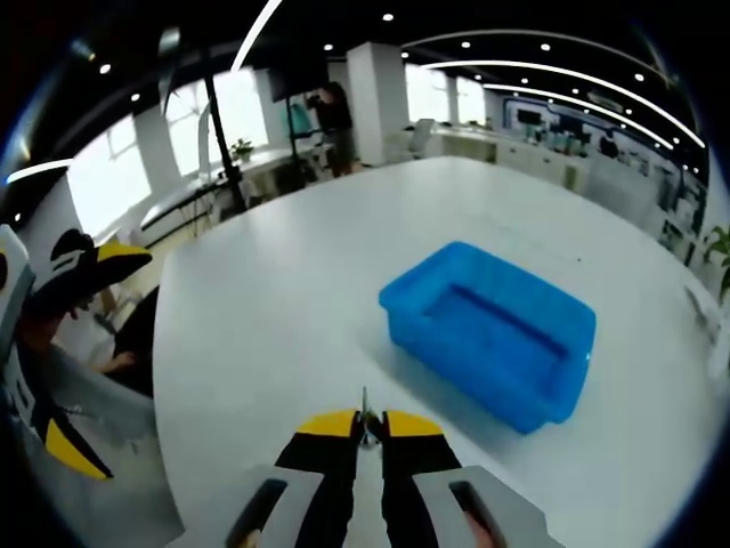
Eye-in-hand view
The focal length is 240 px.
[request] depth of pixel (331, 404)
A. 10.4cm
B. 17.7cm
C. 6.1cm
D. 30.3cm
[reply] B.
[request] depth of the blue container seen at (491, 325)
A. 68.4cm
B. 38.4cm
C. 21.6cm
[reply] C.
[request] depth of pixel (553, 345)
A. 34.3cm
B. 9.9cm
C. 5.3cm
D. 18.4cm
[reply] D.
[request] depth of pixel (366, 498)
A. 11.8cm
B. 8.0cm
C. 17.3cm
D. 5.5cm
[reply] A.
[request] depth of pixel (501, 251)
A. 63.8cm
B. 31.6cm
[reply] B.
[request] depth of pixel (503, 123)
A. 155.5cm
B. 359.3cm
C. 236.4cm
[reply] B.
